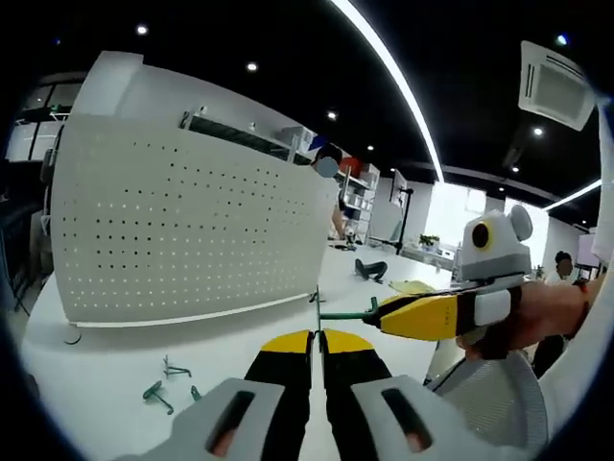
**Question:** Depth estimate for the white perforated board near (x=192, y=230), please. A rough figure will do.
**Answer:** It's 33 cm away.

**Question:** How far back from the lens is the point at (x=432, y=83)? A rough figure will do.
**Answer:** That's 174 cm.

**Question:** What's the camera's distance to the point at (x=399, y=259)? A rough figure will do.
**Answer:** Close to 168 cm.

